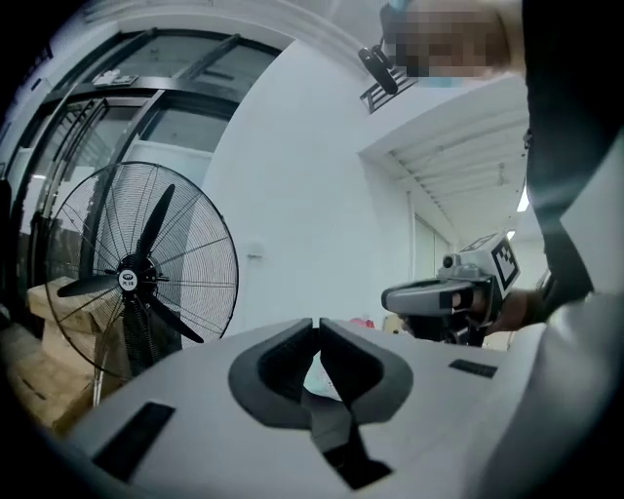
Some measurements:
d_depth(the point at (272, 124), the point at (232, 314)):
37 cm
nearest to cam (the point at (282, 171)|the point at (248, 315)):
The point at (248, 315)
the point at (207, 318) depth (from camera):
48 cm
estimated depth of the point at (393, 224):
167 cm
the point at (207, 318)–the point at (248, 315) distance:
31 cm
the point at (232, 314) → the point at (348, 293) length:
91 cm
the point at (348, 293) depth:
118 cm
